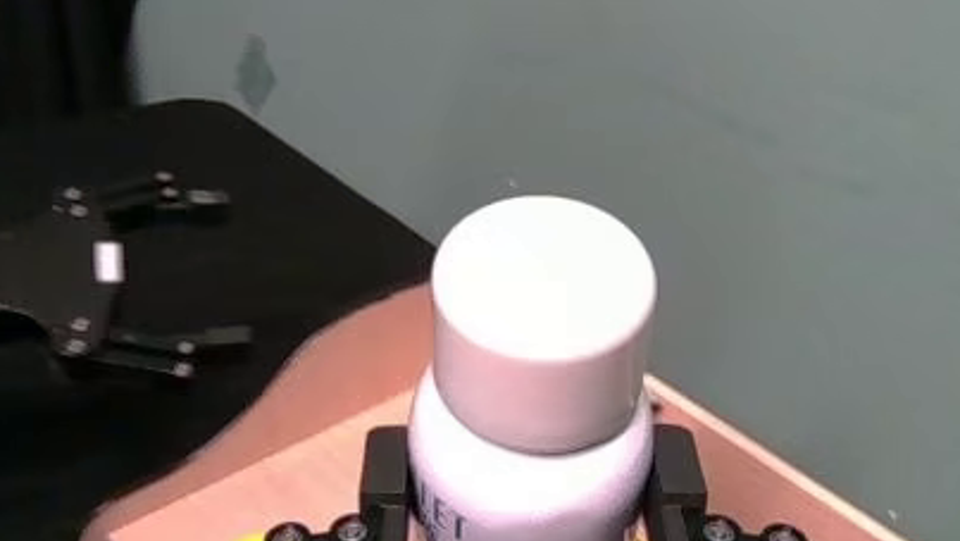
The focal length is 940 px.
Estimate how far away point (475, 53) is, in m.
0.63
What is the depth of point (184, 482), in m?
0.35
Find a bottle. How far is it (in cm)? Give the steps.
Pixel: (530, 442)
Opposite edges: (410, 428), (651, 432)
Size in the image = √((651 − 410)² + (432 − 428)²) = 241 px
Physical size ≈ 3.7 cm
Distance from the camera = focal length × physical size ÷ size in the image = 940 × 3.7 ÷ 241 = 14.4 cm
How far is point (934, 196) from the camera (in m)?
0.42
